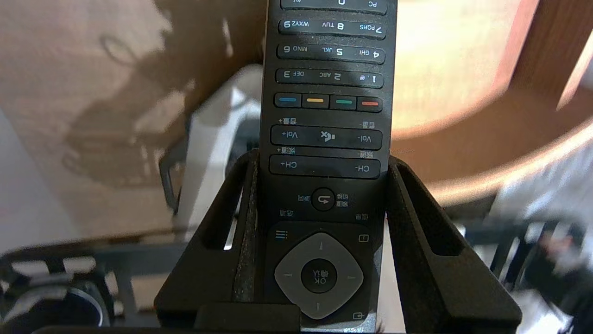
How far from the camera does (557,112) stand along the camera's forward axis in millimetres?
303

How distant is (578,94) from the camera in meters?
0.301

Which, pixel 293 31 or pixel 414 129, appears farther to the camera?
pixel 414 129

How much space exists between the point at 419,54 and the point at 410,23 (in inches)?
1.31

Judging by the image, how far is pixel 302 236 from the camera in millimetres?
112

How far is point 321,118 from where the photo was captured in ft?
0.374

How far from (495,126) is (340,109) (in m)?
0.303

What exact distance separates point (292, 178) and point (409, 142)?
286mm

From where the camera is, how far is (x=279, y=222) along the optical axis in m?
0.112

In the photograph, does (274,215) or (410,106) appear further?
(410,106)

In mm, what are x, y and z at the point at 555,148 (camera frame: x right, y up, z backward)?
(247, 20, -285)

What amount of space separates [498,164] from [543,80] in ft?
0.347

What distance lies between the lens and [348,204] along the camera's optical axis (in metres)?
0.112

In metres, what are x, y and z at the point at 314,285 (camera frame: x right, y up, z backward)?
(0.007, -0.043, -0.111)

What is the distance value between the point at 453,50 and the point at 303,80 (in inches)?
11.45

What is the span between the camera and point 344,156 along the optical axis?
11.3cm

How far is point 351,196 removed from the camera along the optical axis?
112 mm

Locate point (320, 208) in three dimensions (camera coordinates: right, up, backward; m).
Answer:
(0.009, -0.015, -0.112)

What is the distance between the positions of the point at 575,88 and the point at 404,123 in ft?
0.536

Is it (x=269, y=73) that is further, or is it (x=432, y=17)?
(x=432, y=17)

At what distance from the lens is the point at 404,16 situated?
30.8cm
